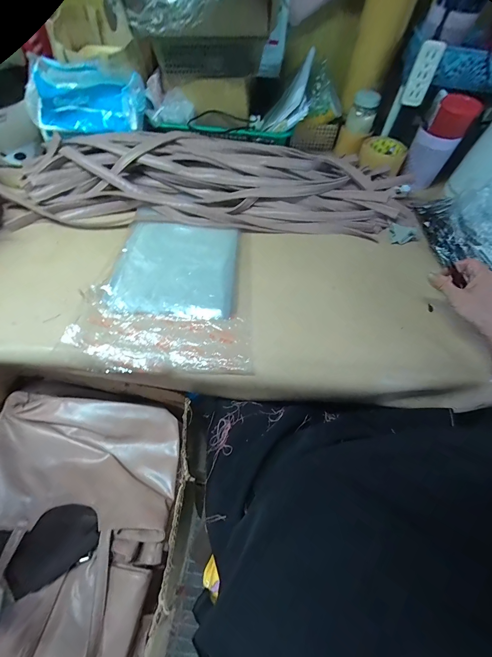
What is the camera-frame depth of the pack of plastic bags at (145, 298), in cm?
49.1
